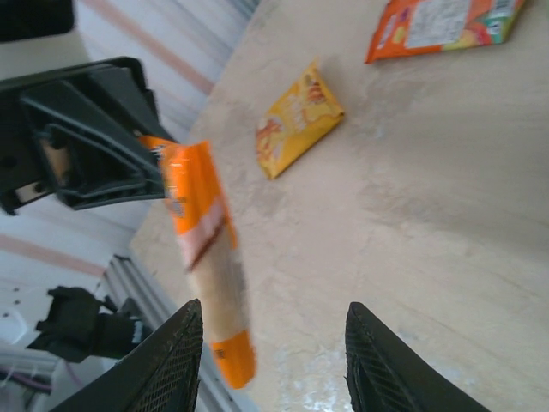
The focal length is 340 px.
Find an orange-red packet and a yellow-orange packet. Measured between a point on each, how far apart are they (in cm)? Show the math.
Orange-red packet: at (414, 27), depth: about 35.7 cm
Yellow-orange packet: at (202, 223), depth: about 9.4 cm
Gap in the image plane: about 25.8 cm
Depth gap = 35.7 - 9.4 = 26.3 cm
Straight-line distance = sqrt(gap in the image plane^2 + depth gap^2) = sqrt(25.8^2 + 26.3^2) = 36.8 cm
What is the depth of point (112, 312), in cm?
53.2
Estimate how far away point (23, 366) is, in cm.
69.9
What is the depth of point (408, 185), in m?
0.31
